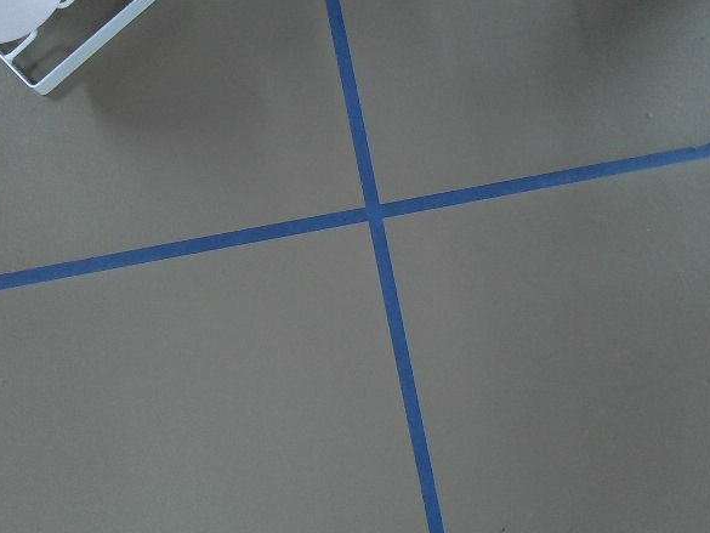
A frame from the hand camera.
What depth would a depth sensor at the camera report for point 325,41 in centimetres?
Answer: 41.4
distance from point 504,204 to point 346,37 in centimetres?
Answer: 16.8
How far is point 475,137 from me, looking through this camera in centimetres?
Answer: 41.4
